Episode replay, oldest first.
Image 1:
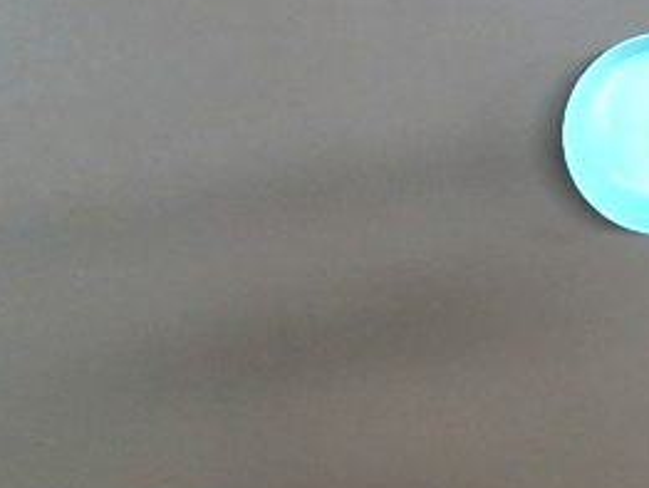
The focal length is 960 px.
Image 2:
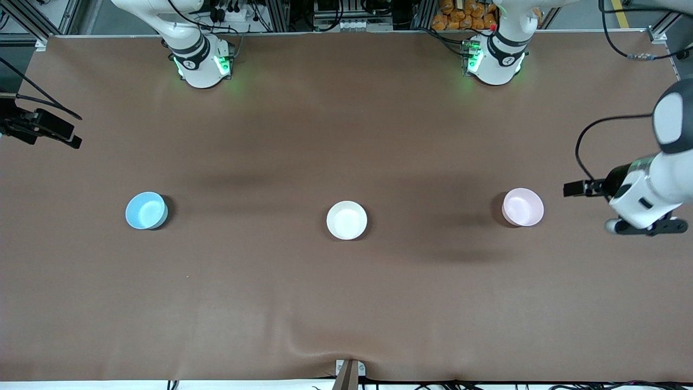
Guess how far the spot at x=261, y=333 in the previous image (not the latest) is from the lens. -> ~66.3 cm
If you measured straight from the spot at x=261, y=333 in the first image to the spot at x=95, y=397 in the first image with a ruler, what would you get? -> ~12.7 cm
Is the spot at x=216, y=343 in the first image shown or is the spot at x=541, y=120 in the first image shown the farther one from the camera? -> The spot at x=216, y=343 in the first image shown
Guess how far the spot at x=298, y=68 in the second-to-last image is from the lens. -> ~61.5 cm
